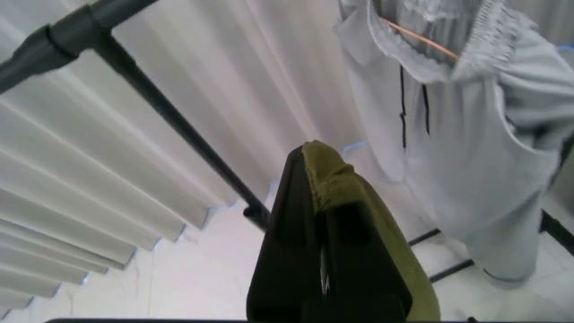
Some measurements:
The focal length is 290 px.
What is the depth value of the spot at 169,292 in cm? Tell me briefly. Somewhere near 140.9 cm.
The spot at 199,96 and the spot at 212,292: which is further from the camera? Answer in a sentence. It's the spot at 212,292.
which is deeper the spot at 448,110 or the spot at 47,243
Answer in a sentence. That's the spot at 47,243.
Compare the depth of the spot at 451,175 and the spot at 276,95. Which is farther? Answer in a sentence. I think the spot at 276,95.
